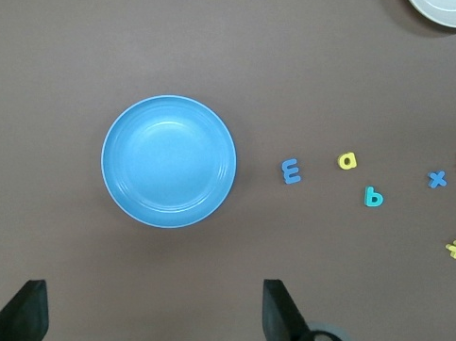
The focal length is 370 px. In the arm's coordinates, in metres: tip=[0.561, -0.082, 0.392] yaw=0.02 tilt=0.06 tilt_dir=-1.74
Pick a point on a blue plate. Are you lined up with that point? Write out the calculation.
Blue plate: pixel (169, 148)
Where the gripper would land: (175, 153)
Error right in the picture ≈ -0.010 m
Error up in the picture ≈ 0.008 m
Picture right, in the arm's axes = (cos(yaw), sin(yaw)) = (cos(0.02), sin(0.02)) = (1.000, 0.020)
Picture up, in the arm's axes = (-sin(yaw), cos(yaw)) = (-0.020, 1.000)
Move = error right * picture right + error up * picture up = -0.010 * (1.000, 0.020) + 0.008 * (-0.020, 1.000) = (-0.010, 0.008) m
New position = tip + move = (0.561, -0.082) + (-0.010, 0.008) = (0.551, -0.074) m
Distance to move = sqrt((-0.010)^2 + 0.008^2) = 0.013 m
Lined up (within 0.02 m)? 0.013 < 0.02, so yes
